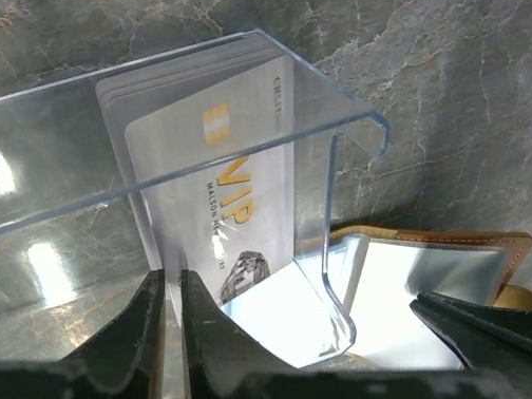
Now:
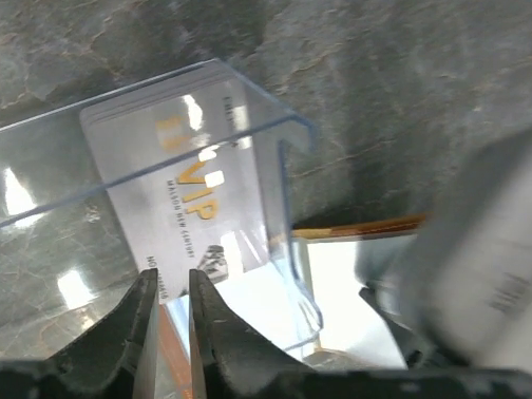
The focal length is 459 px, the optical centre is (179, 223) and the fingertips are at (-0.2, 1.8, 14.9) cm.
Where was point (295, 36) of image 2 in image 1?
[416, 28]
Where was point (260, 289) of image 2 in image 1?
[289, 298]
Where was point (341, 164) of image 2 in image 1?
[419, 168]
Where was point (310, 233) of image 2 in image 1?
[376, 232]
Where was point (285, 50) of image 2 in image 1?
[402, 42]
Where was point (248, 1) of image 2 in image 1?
out of view
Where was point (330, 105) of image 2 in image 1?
[427, 106]
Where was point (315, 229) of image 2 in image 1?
[381, 229]
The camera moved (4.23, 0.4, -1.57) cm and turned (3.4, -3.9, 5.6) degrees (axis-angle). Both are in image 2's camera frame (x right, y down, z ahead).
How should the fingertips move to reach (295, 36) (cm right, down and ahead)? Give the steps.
In image 1: (416, 28)
Lens distortion: small
Without the rotation = (416, 28) rotated by (-3.4, 3.9, -5.6) degrees = (431, 29)
Shift in x = 431 − 295 = 136 px
Pixels from centre = 431 − 179 = 252 px
Depth = (focal length × move right − pixels from centre × move ahead) ÷ shift = (459 × 4.23 − 252 × (-1.57)) ÷ 136 = (1941.57 − (-395.64)) ÷ 136 = 2337.21 ÷ 136 = 17.2 cm
Right of the camera = (x − centre x) × depth ÷ focal length = (295 − 179) × 17.2 ÷ 459 = 4.3 cm
Down from the camera = (y − centre y) × depth ÷ focal length = (36 − 223) × 17.2 ÷ 459 = -7.0 cm
From the fingertips = (right, down, depth) − fingertips = (4.3, -7.0, 17.2) − (-0.2, 1.8, 14.9) = (4.5, -8.8, 2.3) cm
Between the fingers? no
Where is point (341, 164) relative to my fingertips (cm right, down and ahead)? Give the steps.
In image 1: (419, 168)
Lens distortion: small
Without the rotation = (419, 168) rotated by (-3.4, 3.9, -5.6) degrees = (453, 168)
Shift in x = 453 − 341 = 112 px
Pixels from centre = 453 − 179 = 274 px
Depth = (focal length × move right − pixels from centre × move ahead) ÷ shift = (459 × 4.23 − 274 × (-1.57)) ÷ 112 = (1941.57 − (-430.18)) ÷ 112 = 2371.75 ÷ 112 = 21.2 cm
Right of the camera = (x − centre x) × depth ÷ focal length = (341 − 179) × 21.2 ÷ 459 = 7.5 cm
Down from the camera = (y − centre y) × depth ÷ focal length = (164 − 223) × 21.2 ÷ 459 = -2.7 cm
From the fingertips = (right, down, depth) − fingertips = (7.5, -2.7, 21.2) − (-0.2, 1.8, 14.9) = (7.7, -4.5, 6.3) cm
Between the fingers? no
